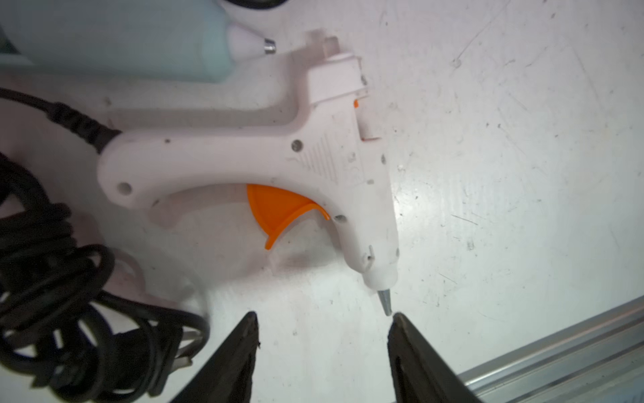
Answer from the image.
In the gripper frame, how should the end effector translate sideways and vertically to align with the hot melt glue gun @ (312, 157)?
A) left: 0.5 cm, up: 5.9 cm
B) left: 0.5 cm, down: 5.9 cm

A)

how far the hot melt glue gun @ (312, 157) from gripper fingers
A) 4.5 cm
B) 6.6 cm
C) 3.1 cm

B)

